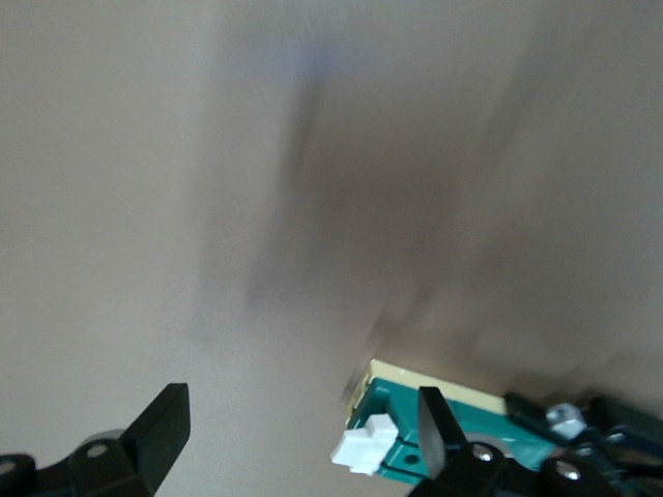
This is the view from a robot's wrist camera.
- Is the load switch at (394, 407) at less than 10cm from the camera?
- nope
- What depth does the camera see the surface at (290, 477) at in centimetres? A rough figure will do.
- approx. 29cm
- How far does the surface at (607, 104) lie from the point of view of this shot in centimetres? A rough figure will do.
- approx. 17cm
- Which is nearer to us in this shot, the surface at (242, 419) or the surface at (431, 22)?
- the surface at (431, 22)
- Please tell me the depth of the surface at (540, 368) as seen from the camera. Use centimetres. A rough figure will do.
- approx. 24cm
- What is the distance between the camera and the surface at (631, 50) in centimetres? A rough figure will do.
- approx. 16cm
